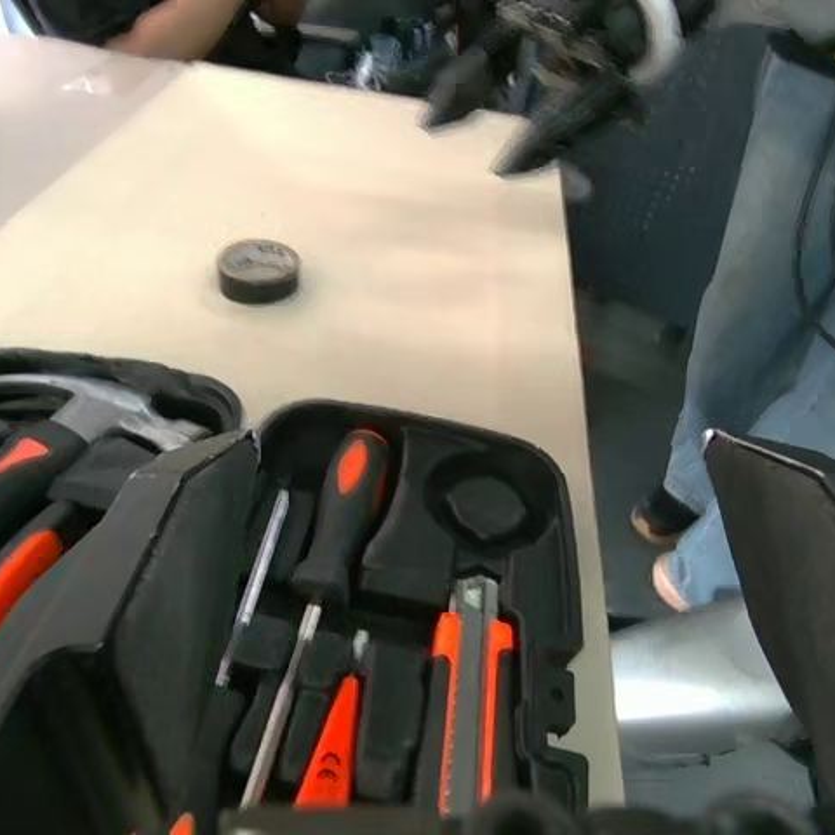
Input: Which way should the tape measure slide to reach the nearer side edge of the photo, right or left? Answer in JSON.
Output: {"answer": "left"}
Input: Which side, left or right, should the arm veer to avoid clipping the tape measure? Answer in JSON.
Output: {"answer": "right"}
